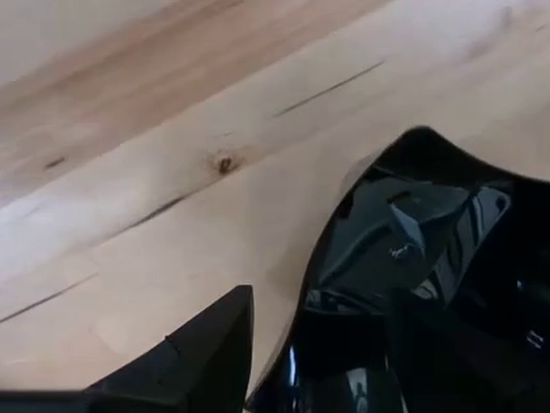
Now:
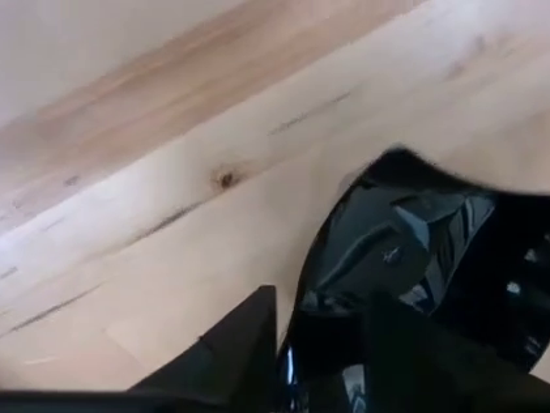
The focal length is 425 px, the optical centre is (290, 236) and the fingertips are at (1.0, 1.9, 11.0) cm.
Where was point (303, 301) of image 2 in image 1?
[307, 299]
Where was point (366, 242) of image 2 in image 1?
[372, 236]
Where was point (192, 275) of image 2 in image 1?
[184, 270]
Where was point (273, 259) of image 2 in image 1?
[271, 254]
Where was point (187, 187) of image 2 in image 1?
[182, 172]
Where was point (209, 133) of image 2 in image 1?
[207, 113]
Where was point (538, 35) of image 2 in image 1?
out of view
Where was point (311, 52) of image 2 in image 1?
[321, 24]
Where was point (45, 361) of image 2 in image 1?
[26, 361]
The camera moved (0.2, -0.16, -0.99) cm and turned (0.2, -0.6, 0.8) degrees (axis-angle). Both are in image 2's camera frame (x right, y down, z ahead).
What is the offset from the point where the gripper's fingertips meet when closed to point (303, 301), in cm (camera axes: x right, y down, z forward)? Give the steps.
In image 1: (307, 299)
Lens distortion: small
Without the rotation = (307, 299) rotated by (-0.2, 0.6, -0.8) degrees = (312, 300)
Shift in x = 312 - 303 = 9 px, too small to triangulate
Depth by eye ~ 11.6 cm
Right of the camera = (x - centre x) * depth / focal length = (303 - 290) * 11.6 / 425 = 0.4 cm
Down from the camera = (y - centre y) * depth / focal length = (301 - 236) * 11.6 / 425 = 1.8 cm
Offset = (right, down, depth) - fingertips = (0.4, 1.8, 11.6) - (1.0, 1.9, 11.0) = (-0.6, -0.1, 0.6) cm
Is that point where the fingertips would close? maybe
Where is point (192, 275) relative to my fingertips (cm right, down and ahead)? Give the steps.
In image 1: (184, 270)
Lens distortion: small
Without the rotation = (184, 270) rotated by (-0.2, 0.6, -0.8) degrees = (189, 273)
Shift in x = 189 - 192 = -3 px, too small to triangulate
Depth by eye ~ 13.2 cm
Right of the camera = (x - centre x) * depth / focal length = (192 - 290) * 13.2 / 425 = -3.0 cm
Down from the camera = (y - centre y) * depth / focal length = (275 - 236) * 13.2 / 425 = 1.2 cm
Offset = (right, down, depth) - fingertips = (-3.0, 1.2, 13.2) - (1.0, 1.9, 11.0) = (-4.0, -0.7, 2.2) cm
Is that point where the fingertips would close? no
